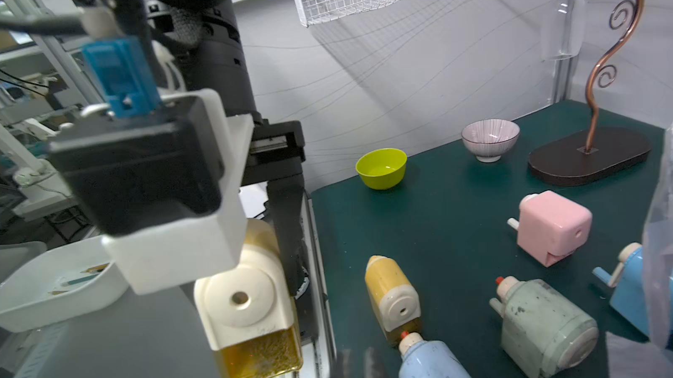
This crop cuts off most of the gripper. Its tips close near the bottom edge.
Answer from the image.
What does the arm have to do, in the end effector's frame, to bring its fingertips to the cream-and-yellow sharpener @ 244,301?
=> 0.059 meters to the left / 0.021 meters down / 0.049 meters forward
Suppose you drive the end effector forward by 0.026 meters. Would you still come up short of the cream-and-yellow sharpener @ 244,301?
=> yes
